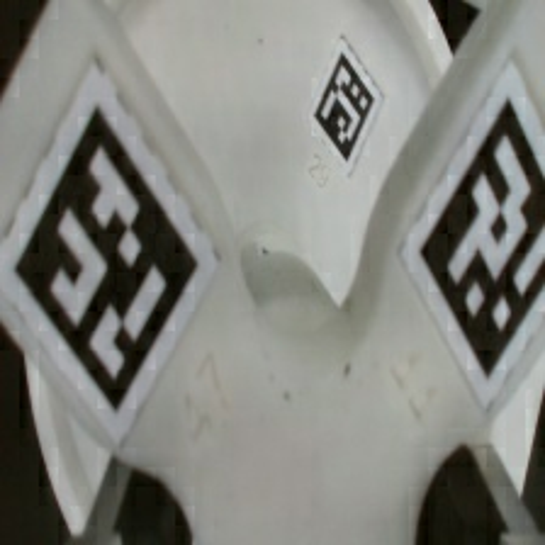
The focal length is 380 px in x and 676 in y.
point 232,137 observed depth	17.2 centimetres
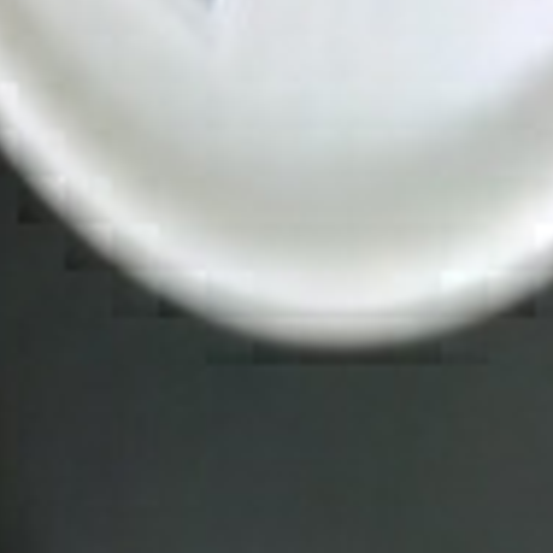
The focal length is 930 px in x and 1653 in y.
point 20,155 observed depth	18.3 centimetres
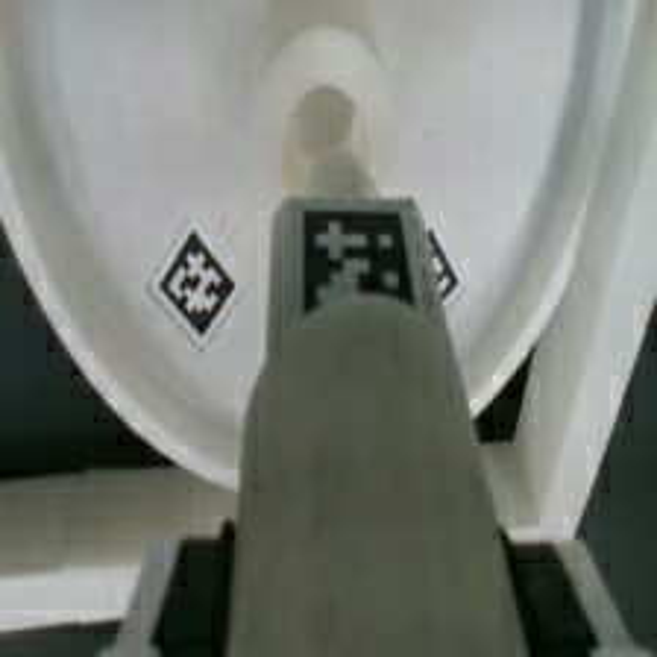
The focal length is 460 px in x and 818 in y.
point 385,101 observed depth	12.7 centimetres
